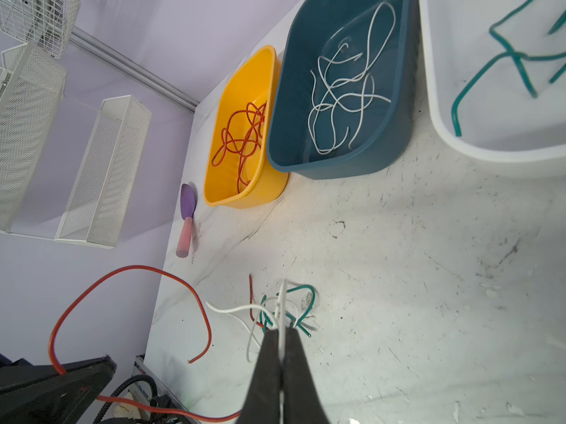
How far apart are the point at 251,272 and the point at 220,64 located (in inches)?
22.63

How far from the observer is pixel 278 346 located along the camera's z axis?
8.2cm

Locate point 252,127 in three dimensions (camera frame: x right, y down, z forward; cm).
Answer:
(-5.9, -15.1, 44.7)

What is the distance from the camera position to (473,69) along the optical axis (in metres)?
0.21

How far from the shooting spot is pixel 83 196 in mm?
559

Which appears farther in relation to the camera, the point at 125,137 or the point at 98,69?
the point at 98,69

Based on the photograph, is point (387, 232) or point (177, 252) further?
point (177, 252)

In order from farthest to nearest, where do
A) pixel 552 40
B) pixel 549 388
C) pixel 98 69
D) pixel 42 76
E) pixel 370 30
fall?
pixel 98 69 → pixel 42 76 → pixel 370 30 → pixel 552 40 → pixel 549 388

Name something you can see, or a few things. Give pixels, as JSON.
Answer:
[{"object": "white cable", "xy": [234, 310]}]

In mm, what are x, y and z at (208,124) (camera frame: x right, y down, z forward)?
(-208, -229, 654)

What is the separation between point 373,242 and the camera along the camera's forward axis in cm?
24.3

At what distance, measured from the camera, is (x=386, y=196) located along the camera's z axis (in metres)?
0.24

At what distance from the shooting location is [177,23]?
55.9cm

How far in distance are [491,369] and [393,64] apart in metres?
0.28

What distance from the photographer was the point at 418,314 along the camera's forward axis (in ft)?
0.66

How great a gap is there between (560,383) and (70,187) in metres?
0.80

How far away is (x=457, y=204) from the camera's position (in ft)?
0.65

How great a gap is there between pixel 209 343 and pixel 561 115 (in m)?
0.47
